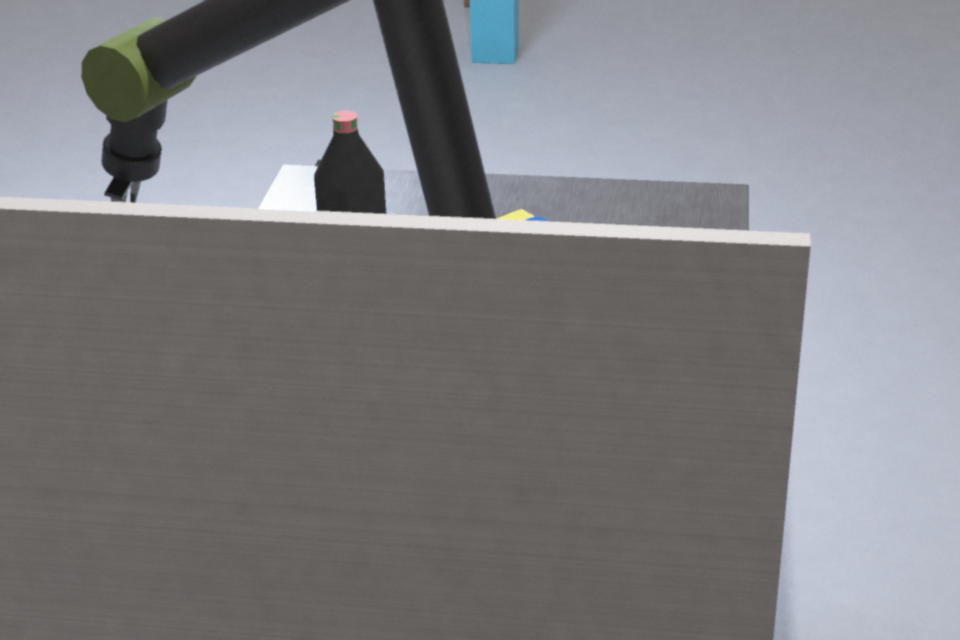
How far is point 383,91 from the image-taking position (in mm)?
4544

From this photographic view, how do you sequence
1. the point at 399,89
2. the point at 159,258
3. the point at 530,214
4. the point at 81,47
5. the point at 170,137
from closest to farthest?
the point at 159,258
the point at 399,89
the point at 530,214
the point at 170,137
the point at 81,47

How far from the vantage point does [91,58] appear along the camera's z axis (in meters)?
1.859

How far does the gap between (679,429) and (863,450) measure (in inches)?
71.85

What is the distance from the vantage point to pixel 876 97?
4.431 m

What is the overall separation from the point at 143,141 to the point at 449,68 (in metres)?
0.448

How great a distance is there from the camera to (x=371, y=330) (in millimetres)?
1285

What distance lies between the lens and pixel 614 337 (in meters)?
1.256

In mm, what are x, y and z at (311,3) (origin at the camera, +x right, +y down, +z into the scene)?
(-179, -336, 1712)

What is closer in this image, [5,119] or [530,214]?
[530,214]

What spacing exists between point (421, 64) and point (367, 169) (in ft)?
1.016

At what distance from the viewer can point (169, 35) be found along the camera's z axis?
5.967ft

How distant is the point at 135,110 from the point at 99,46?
82 millimetres

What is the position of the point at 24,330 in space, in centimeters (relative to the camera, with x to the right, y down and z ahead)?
(-37.6, 0.9, 133.3)

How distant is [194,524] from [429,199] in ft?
1.658

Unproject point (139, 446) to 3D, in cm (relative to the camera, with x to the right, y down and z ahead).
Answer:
(-29.1, 10.8, 137.9)

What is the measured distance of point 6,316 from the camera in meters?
1.328

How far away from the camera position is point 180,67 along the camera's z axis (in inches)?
72.09

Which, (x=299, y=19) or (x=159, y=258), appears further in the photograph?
(x=299, y=19)

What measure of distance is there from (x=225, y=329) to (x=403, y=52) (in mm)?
492

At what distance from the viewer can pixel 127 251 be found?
4.196 ft

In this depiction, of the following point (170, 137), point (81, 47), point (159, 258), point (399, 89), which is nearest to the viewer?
point (159, 258)
